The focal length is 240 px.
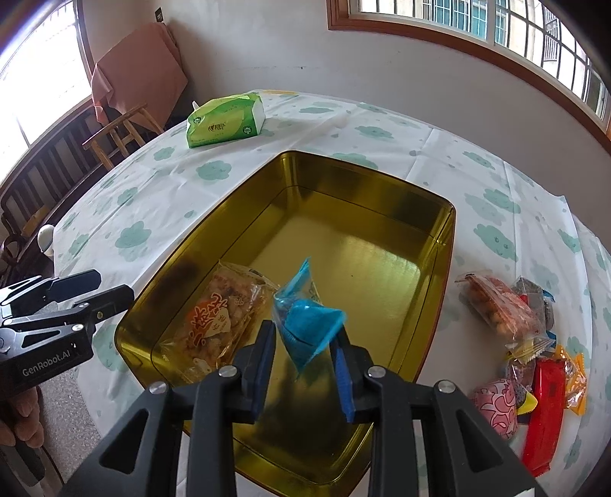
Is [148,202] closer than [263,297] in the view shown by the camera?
No

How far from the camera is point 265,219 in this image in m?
0.233

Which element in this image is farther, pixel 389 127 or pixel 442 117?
pixel 442 117

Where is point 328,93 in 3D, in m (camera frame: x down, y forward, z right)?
(-0.931, 1.032, 0.151)

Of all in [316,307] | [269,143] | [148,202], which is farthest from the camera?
[269,143]

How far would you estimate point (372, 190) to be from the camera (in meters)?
0.207

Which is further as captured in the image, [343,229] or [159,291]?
[343,229]

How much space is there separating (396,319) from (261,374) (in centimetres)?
12.6

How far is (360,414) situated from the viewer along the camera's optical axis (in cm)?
6.4

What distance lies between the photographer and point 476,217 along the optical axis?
8.79 inches

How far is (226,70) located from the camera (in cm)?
124.6

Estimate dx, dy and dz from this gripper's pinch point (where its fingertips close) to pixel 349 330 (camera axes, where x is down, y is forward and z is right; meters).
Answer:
(0.013, 0.038, 0.035)

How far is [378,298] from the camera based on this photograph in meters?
0.180

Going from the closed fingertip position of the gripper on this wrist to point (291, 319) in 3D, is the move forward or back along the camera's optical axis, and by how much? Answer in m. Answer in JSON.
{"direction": "back", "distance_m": 0.022}

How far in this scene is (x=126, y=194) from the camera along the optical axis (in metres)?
0.308

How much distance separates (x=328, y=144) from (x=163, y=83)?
2.097 meters

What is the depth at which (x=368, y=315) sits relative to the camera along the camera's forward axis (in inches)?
6.81

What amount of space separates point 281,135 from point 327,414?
37.7 centimetres

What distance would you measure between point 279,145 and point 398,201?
213mm

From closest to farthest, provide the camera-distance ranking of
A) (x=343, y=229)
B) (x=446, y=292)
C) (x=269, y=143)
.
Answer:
(x=446, y=292), (x=343, y=229), (x=269, y=143)

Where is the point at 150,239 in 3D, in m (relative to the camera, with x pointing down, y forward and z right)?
(-0.030, 0.239, -0.179)

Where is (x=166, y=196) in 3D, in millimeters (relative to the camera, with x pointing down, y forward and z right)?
(-96, 283, -189)

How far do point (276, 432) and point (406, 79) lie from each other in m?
1.234

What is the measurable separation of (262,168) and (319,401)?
0.199m

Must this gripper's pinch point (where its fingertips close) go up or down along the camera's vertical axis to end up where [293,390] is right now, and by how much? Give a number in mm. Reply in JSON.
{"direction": "down", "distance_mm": 50}

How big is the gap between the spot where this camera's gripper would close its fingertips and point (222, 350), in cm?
6.2

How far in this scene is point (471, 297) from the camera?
0.527 ft
